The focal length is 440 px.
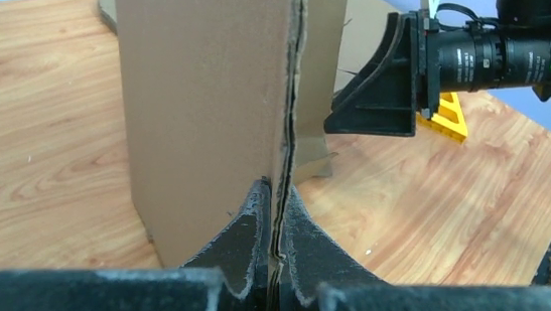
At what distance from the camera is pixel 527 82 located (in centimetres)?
37.3

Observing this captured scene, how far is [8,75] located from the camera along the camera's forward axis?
1.568ft

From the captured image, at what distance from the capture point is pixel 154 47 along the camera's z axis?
0.706 ft

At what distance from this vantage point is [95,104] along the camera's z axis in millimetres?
482

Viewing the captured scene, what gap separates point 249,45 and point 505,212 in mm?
502

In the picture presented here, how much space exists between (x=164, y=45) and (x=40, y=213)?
0.801 feet

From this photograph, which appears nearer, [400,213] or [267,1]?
[267,1]

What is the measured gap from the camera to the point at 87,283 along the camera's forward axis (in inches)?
1.33

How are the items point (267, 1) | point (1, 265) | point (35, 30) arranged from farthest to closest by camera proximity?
1. point (35, 30)
2. point (1, 265)
3. point (267, 1)

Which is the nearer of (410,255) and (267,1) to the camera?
(267,1)

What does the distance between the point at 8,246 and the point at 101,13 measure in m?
0.38

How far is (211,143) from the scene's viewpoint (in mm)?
184

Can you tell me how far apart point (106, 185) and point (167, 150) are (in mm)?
193

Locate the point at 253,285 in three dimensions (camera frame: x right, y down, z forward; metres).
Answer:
(-0.004, 0.021, 0.070)

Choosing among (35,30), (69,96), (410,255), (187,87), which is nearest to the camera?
(187,87)

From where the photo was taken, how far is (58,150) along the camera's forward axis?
1.383ft

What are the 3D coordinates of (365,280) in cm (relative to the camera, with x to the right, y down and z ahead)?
(1.5, 2.1, 7.3)

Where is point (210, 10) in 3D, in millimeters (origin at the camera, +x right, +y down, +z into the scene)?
(-23, -51, 152)

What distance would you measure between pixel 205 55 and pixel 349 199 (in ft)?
1.12

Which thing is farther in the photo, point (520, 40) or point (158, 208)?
point (520, 40)

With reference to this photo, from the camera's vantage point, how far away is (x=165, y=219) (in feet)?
0.98

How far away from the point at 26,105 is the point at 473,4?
73.6 cm

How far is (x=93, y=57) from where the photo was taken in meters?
0.54
